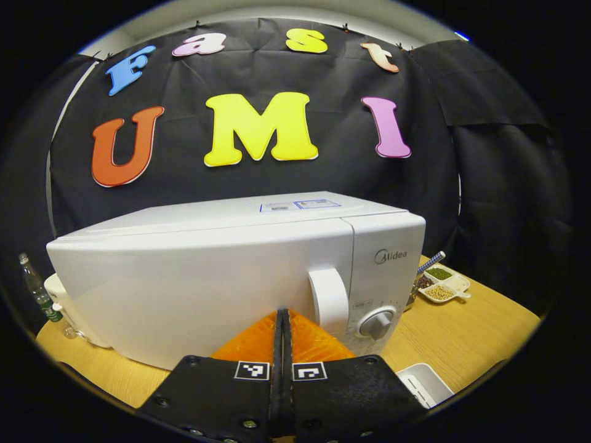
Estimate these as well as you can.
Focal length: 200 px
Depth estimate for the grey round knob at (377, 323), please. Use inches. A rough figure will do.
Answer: About 5 in
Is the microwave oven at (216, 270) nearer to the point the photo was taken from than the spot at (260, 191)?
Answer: Yep
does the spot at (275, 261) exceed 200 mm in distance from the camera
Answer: Nope
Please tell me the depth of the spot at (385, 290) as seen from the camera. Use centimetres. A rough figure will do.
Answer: About 14 cm
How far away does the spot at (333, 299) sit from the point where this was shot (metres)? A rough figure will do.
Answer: About 0.11 m
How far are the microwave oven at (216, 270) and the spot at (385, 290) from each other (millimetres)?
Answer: About 129 mm
